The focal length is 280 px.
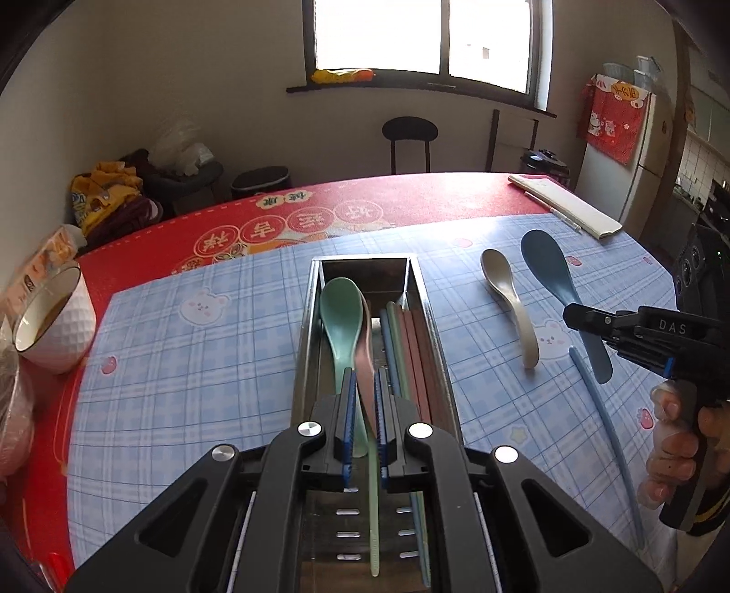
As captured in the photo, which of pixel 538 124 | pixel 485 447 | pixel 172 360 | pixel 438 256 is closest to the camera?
pixel 485 447

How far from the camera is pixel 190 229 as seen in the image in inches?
15.81

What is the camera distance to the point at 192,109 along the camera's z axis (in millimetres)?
753

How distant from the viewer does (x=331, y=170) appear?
3.730ft

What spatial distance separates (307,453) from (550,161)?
150.0 centimetres

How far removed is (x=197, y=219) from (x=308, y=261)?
275 millimetres

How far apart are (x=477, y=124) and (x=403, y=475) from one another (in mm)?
1563

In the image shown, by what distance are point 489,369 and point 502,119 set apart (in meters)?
1.553

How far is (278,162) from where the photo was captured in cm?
103.9

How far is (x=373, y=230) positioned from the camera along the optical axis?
36.8 cm

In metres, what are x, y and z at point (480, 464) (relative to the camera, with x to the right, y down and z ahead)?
(0.036, 0.049, 0.071)

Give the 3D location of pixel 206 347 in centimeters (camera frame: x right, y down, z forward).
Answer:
(-14.6, 4.1, 23.1)

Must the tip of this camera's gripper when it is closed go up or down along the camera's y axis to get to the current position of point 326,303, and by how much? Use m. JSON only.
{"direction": "up", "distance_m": 0.035}

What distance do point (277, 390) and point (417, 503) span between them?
132mm

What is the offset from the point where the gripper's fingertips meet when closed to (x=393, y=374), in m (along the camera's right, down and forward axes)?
(0.024, 0.019, 0.077)

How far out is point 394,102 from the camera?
0.997 meters

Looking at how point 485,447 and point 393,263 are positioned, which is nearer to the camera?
point 485,447

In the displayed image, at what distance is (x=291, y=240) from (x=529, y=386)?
0.320 meters

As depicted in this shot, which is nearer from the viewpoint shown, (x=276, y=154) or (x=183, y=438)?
(x=183, y=438)

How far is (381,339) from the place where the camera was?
9.32 inches

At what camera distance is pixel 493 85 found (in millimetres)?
1096

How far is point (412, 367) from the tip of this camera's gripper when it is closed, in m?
0.090

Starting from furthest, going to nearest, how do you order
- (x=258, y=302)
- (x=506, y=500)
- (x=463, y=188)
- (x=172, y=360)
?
(x=463, y=188) > (x=258, y=302) > (x=172, y=360) > (x=506, y=500)

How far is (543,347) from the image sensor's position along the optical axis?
224mm

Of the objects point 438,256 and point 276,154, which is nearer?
point 438,256

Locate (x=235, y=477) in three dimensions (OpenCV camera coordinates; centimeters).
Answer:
(-3.5, 4.7, 6.0)

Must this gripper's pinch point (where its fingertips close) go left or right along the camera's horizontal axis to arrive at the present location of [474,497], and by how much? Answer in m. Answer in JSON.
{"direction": "right", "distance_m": 0.027}
